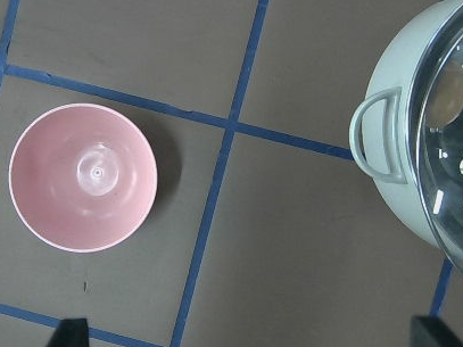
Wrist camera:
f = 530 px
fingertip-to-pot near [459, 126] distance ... 38.0 centimeters
